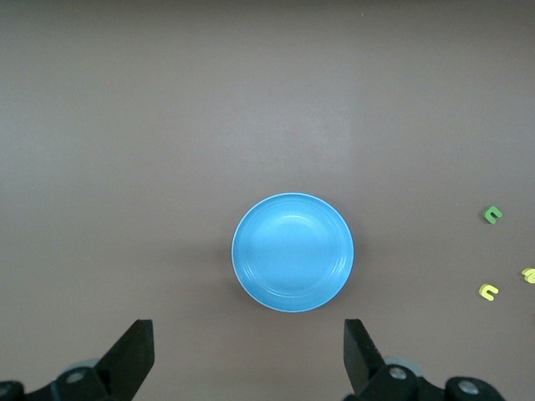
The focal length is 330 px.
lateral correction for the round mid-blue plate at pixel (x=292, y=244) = Right.
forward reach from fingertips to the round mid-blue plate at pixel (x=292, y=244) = 0.373 metres.
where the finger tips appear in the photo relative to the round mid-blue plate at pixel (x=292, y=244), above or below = Below.
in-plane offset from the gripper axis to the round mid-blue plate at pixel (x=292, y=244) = Right 0.048 metres and down 0.037 metres.
